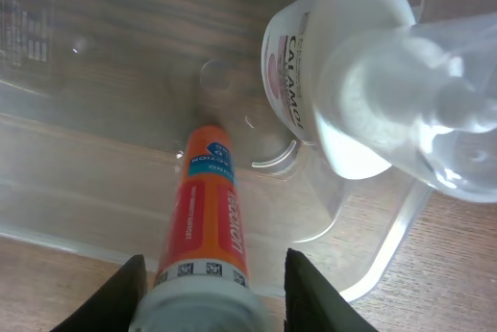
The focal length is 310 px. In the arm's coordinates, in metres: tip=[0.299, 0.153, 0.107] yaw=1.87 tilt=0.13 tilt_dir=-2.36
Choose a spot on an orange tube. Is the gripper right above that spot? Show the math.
Orange tube: pixel (208, 207)
Where the gripper would land: (214, 156)
Gap right in the picture ≈ 0.001 m
Gap up in the picture ≈ 0.016 m (measured in the arm's xy plane; from this camera angle, the point appears below the landing spot)
Picture right, in the arm's axes = (cos(yaw), sin(yaw)) = (cos(1.87), sin(1.87)) = (-0.295, 0.956)
Picture up, in the arm's axes = (-sin(yaw), cos(yaw)) = (-0.956, -0.295)
Move = gap right × picture right + gap up × picture up = 0.001 × (-0.295, 0.956) + 0.016 × (-0.956, -0.295) = (-0.016, -0.004) m
Goal = tip + move = (0.299, 0.153) + (-0.016, -0.004) = (0.283, 0.149) m
Distance to move = √((-0.016)² + (-0.004)²) = 0.016 m
Lined up (within 0.02 m)? 0.016 < 0.02, so yes
